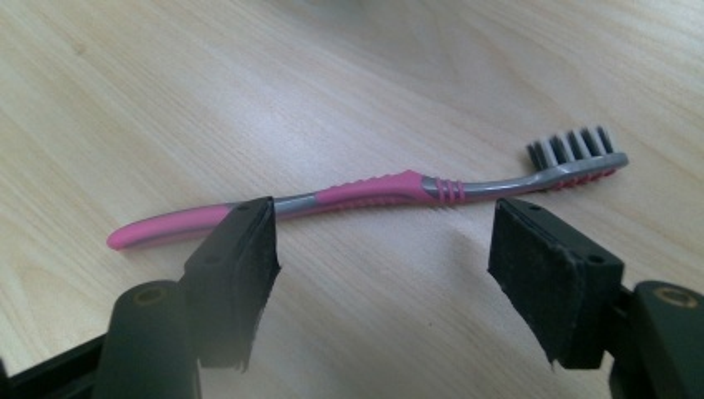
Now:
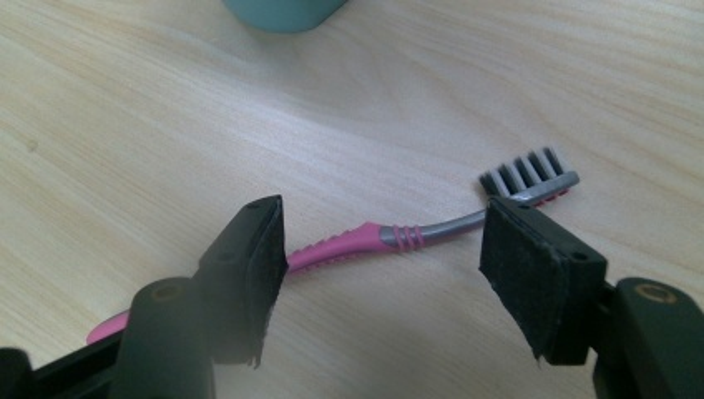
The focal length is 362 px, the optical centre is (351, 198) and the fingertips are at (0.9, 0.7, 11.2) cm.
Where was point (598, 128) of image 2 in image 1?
[651, 119]
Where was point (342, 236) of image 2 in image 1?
[382, 179]
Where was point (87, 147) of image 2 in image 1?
[134, 58]
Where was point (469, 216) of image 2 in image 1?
[512, 180]
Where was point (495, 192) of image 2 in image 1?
[542, 160]
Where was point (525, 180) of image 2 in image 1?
[574, 152]
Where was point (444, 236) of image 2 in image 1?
[486, 195]
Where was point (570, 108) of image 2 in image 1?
[626, 97]
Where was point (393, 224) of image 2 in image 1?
[436, 176]
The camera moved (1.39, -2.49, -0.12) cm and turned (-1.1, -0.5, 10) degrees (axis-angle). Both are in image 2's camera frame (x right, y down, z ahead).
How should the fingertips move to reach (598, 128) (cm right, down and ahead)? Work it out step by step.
Match in image 1: (651, 119)
Lens distortion: small
With the camera's turn undone = (651, 119) rotated by (1.1, 0.5, -10) degrees = (639, 59)
Shift in y = 59 − 128 = -69 px
Pixels from centre = 59 − 198 = -139 px
Depth = (focal length × move down − pixels from centre × move ahead) ÷ shift = (362 × (-2.49) − (-139) × (-0.12)) ÷ (-69) = (-901.38 − 16.68) ÷ (-69) = -918.06 ÷ (-69) = 13.3 cm
Right of the camera = (x − centre x) × depth ÷ focal length = (598 − 351) × 13.3 ÷ 362 = 9.1 cm
Down from the camera = (y − centre y) × depth ÷ focal length = (128 − 198) × 13.3 ÷ 362 = -2.6 cm
From the fingertips = (right, down, depth) − fingertips = (9.1, -2.6, 13.3) − (0.9, 0.7, 11.2) = (8.2, -3.3, 2.1) cm
Between the fingers? no
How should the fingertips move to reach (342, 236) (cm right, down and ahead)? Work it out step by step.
Match in image 1: (382, 179)
Lens distortion: small
With the camera's turn undone = (382, 179) rotated by (1.1, 0.5, -10) degrees = (381, 167)
Shift in y = 167 − 236 = -69 px
Pixels from centre = 167 − 198 = -31 px
Depth = (focal length × move down − pixels from centre × move ahead) ÷ shift = (362 × (-2.49) − (-31) × (-0.12)) ÷ (-69) = (-901.38 − 3.72) ÷ (-69) = -905.1 ÷ (-69) = 13.1 cm
Right of the camera = (x − centre x) × depth ÷ focal length = (342 − 351) × 13.1 ÷ 362 = -0.3 cm
Down from the camera = (y − centre y) × depth ÷ focal length = (236 − 198) × 13.1 ÷ 362 = 1.4 cm
From the fingertips = (right, down, depth) − fingertips = (-0.3, 1.4, 13.1) − (0.9, 0.7, 11.2) = (-1.2, 0.7, 1.9) cm
Between the fingers? no
